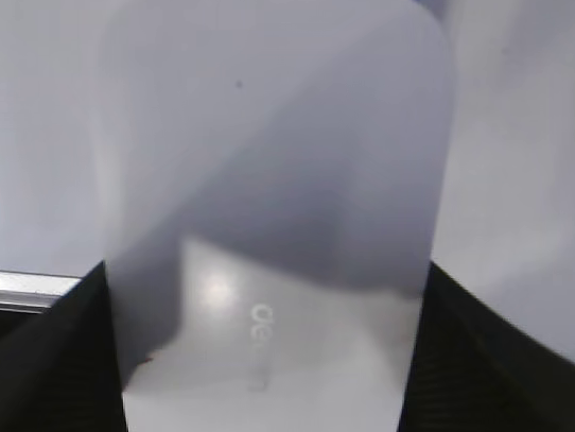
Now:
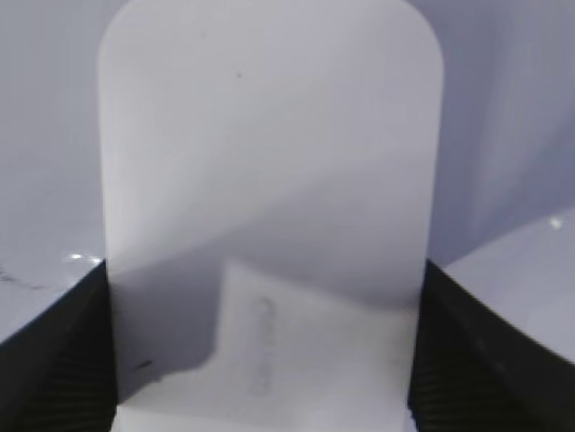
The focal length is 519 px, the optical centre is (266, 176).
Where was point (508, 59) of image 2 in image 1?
out of view
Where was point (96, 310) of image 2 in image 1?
on the gripper
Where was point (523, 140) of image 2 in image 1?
out of view
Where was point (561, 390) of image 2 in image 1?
on the gripper
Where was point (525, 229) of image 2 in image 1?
out of view
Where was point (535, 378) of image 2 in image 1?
on the gripper
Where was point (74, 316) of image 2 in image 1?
on the gripper
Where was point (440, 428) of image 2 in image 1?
on the gripper
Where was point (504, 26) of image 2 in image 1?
out of view
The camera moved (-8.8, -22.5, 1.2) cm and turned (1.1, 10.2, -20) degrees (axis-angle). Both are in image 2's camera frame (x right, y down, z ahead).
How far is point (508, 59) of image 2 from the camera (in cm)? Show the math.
In image 1: out of view, so can't triangulate
Depth ≈ 12.6 cm
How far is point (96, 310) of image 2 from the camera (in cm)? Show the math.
In image 1: it moves with the camera, so can't triangulate
Depth ≈ 9.4 cm
